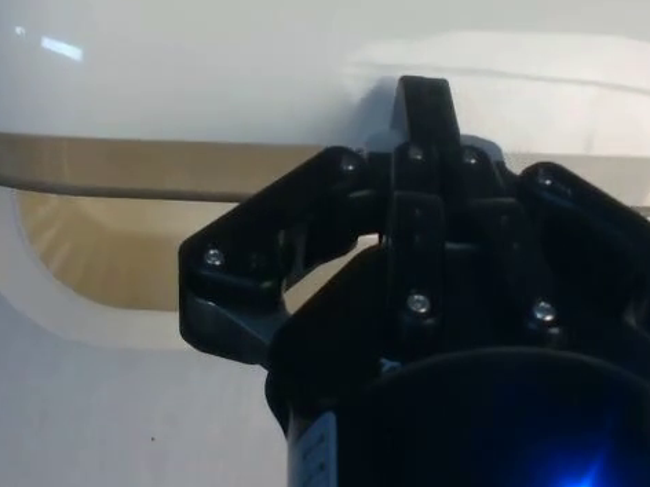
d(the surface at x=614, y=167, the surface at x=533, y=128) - 3.3 cm.
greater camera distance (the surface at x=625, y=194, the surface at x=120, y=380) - The surface at x=120, y=380.
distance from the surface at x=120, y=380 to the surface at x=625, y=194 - 38.6 cm.
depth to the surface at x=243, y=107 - 26.5 cm.
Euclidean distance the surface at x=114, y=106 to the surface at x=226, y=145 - 3.7 cm.
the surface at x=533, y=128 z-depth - 27.8 cm.
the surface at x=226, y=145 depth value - 26.8 cm.
